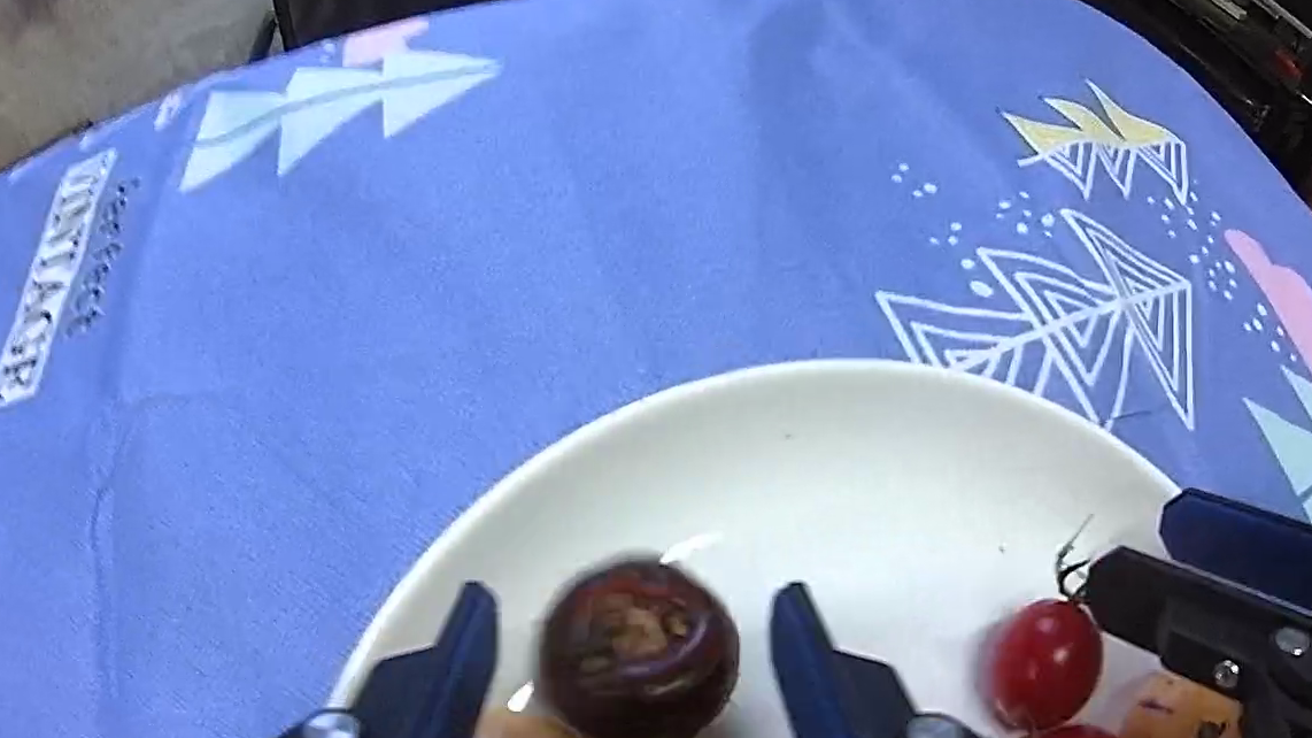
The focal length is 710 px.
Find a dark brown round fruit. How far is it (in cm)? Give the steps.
Position in the image: (640, 653)
Edge pixels: (557, 601), (719, 713)
Apparent size = √((719 − 557)² + (713 − 601)²) = 197 px
True size ≈ 4.2 cm
Distance from the camera = focal length × true size / apparent size = 710 × 4.2 / 197 = 15.1 cm
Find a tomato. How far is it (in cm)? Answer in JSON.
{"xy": [1048, 653], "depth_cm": 13.1}
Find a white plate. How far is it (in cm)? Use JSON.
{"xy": [920, 498], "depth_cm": 17.3}
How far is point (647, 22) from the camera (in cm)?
32.3
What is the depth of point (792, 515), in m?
0.171
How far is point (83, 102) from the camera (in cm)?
81.1
